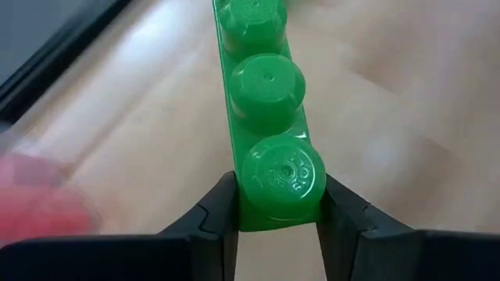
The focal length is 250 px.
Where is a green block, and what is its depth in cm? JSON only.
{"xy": [278, 163], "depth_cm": 7.9}
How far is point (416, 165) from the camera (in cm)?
19.3
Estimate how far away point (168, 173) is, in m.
0.215
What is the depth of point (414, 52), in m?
0.221
